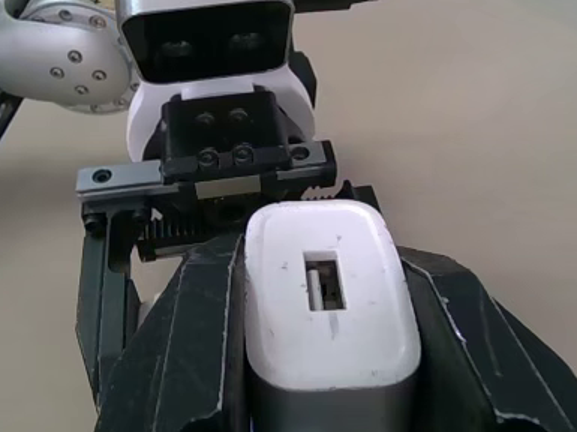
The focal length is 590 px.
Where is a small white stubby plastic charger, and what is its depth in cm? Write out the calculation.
Position in the image: (330, 320)
Endpoints: (255, 375), (417, 365)
Apparent span = √((417 − 255)² + (375 − 365)²) = 162 px
Physical span ≈ 2.0 cm
Distance = focal length × physical span / apparent span = 590 × 2.0 / 162 = 7.3 cm
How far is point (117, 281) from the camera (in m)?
0.155
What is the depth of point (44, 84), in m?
0.249
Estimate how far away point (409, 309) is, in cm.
7.8
